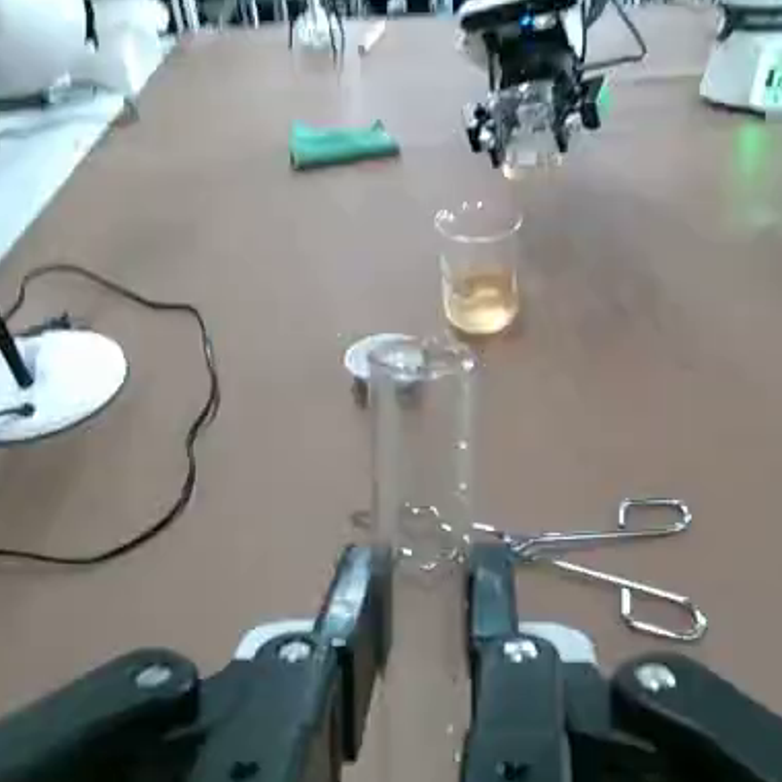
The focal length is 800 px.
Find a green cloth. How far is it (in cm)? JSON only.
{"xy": [315, 147], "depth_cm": 109.9}
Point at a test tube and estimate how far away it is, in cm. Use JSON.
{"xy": [420, 379], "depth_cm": 13.5}
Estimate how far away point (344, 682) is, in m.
0.118
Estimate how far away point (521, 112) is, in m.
0.713
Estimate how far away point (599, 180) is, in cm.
100.6
